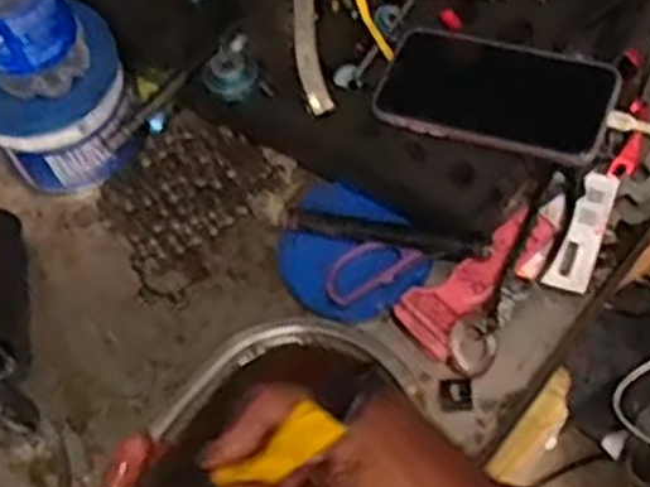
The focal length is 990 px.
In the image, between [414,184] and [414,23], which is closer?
[414,184]

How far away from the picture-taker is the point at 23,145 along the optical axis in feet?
2.136

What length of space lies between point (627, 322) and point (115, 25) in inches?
29.45

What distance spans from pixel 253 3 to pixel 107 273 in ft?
0.692

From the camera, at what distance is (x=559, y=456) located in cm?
139.0

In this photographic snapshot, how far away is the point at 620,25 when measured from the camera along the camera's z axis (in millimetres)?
697

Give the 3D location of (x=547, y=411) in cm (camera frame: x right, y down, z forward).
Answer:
(23.4, 17.8, 101.7)

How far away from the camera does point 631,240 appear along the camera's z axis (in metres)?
0.644

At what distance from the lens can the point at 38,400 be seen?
648mm

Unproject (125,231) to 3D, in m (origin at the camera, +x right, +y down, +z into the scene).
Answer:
(-0.134, -0.008, 0.692)

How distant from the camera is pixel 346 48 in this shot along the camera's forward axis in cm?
69.9

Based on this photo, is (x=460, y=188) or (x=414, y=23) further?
(x=414, y=23)

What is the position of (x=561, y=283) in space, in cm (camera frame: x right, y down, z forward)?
(15.5, 2.6, 63.5)

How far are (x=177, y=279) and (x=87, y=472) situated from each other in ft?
0.452

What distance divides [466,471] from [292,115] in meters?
0.313

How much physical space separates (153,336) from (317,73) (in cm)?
20.7

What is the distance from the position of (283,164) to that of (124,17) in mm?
142

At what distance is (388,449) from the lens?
42.6cm

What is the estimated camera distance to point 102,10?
2.170ft

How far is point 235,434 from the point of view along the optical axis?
45.6 cm
